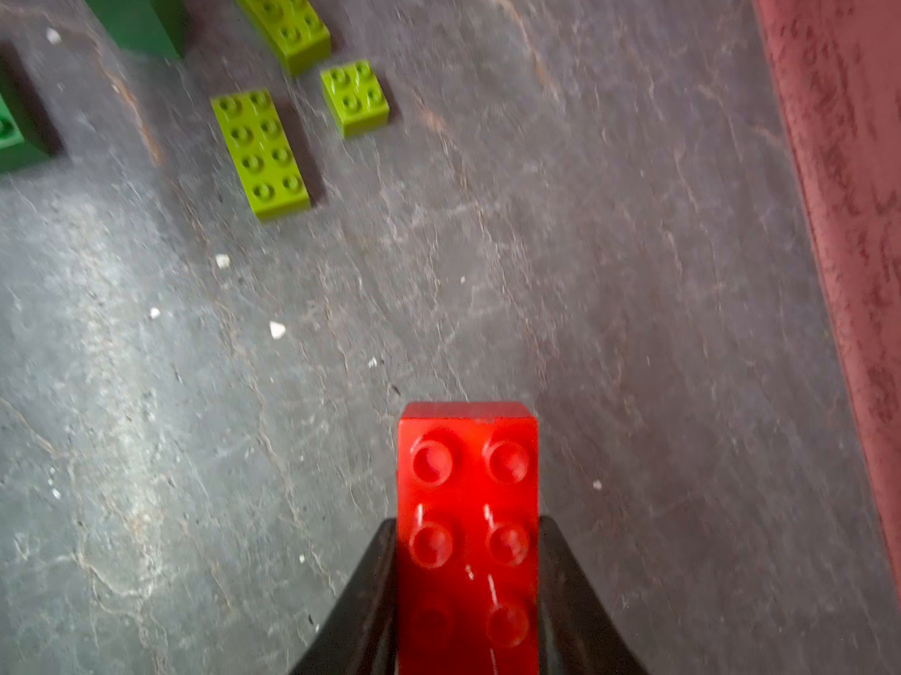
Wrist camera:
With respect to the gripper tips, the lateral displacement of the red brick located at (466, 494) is 0.1 centimetres to the right.
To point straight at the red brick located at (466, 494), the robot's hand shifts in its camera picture up.
